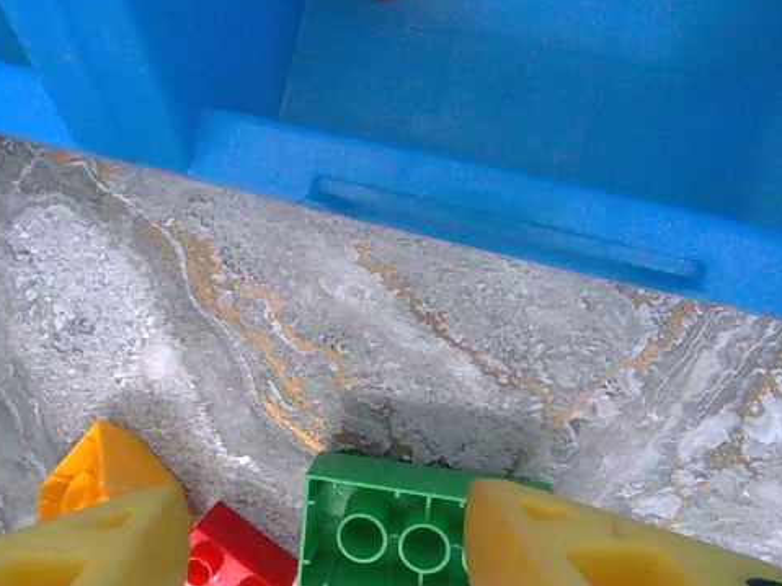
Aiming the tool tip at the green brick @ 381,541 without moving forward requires 0.6 inches to the right and 2.4 inches down.
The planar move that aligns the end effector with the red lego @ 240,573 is 0.9 inches to the left and 3.0 inches down.
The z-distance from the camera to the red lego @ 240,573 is 6.8 inches.
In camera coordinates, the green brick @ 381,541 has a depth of 6.5 inches.
